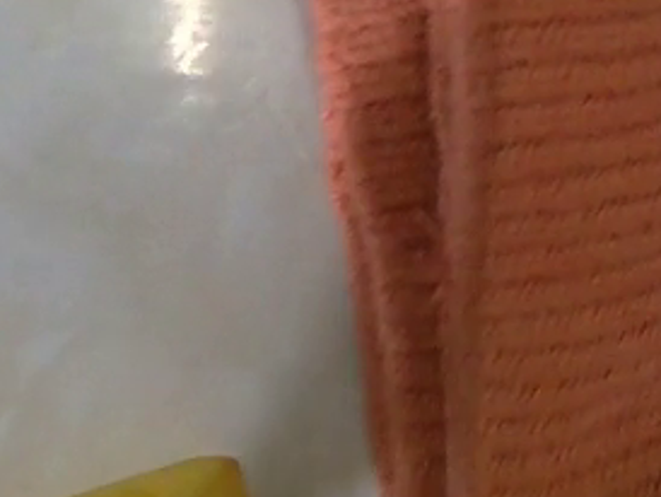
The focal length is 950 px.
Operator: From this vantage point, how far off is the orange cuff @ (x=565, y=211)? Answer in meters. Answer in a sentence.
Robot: Relative to the camera, the orange cuff @ (x=565, y=211) sits at a depth of 0.091 metres.
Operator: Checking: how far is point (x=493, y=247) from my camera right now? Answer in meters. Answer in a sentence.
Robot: The distance from the camera to point (x=493, y=247) is 0.090 metres.
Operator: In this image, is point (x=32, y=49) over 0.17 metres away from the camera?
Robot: No.
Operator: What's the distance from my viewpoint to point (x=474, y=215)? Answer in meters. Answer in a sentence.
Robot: Looking through the camera, point (x=474, y=215) is about 0.090 metres away.
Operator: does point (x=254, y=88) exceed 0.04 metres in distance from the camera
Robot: Yes.
